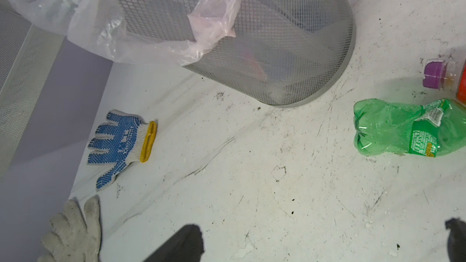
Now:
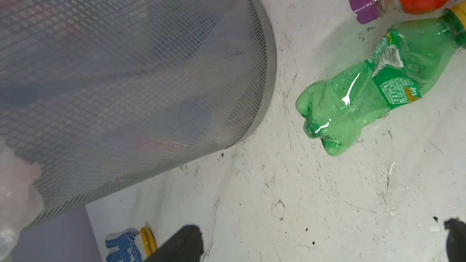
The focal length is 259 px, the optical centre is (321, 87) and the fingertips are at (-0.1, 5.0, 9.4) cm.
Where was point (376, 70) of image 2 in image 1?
[420, 117]
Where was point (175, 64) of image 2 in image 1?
[304, 29]
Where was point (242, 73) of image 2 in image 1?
[324, 63]
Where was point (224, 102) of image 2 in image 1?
[303, 72]
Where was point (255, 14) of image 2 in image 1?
[350, 33]
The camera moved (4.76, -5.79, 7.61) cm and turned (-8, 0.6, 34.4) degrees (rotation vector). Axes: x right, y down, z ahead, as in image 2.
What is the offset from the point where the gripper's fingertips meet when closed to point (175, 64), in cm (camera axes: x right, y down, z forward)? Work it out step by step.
In image 1: (304, 29)
Lens distortion: small
With the camera's turn undone = (304, 29) rotated by (8, -0.6, -34.4) degrees = (259, 13)
Disparity in x = 259 - 175 = 84 px
Pixels from centre = 259 - 321 = -62 px
Depth = (focal length * move right - pixels from centre * move ahead) / disparity = (259 * 4.76 - (-62) * 7.61) / 84 = (1232.84 - (-471.82)) / 84 = 1704.66 / 84 = 20.3 cm
Right of the camera = (x - centre x) * depth / focal length = (175 - 321) * 20.3 / 259 = -11.4 cm
Down from the camera = (y - centre y) * depth / focal length = (64 - 87) * 20.3 / 259 = -1.8 cm
Offset = (right, down, depth) - fingertips = (-11.4, -1.8, 20.3) - (-0.1, 5.0, 9.4) = (-11.3, -6.8, 10.9) cm
Is that point where the fingertips would close? no
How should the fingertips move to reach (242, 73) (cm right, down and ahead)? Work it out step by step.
In image 1: (324, 63)
Lens distortion: small
With the camera's turn undone = (324, 63) rotated by (8, -0.6, -34.4) degrees = (296, 31)
Disparity in x = 296 - 242 = 54 px
Pixels from centre = 296 - 321 = -25 px
Depth = (focal length * move right - pixels from centre * move ahead) / disparity = (259 * 4.76 - (-25) * 7.61) / 54 = (1232.84 - (-190.25)) / 54 = 1423.09 / 54 = 26.4 cm
Right of the camera = (x - centre x) * depth / focal length = (242 - 321) * 26.4 / 259 = -8.1 cm
Down from the camera = (y - centre y) * depth / focal length = (73 - 87) * 26.4 / 259 = -1.4 cm
Offset = (right, down, depth) - fingertips = (-8.1, -1.4, 26.4) - (-0.1, 5.0, 9.4) = (-8.0, -6.4, 17.0) cm
Is that point where the fingertips would close? no
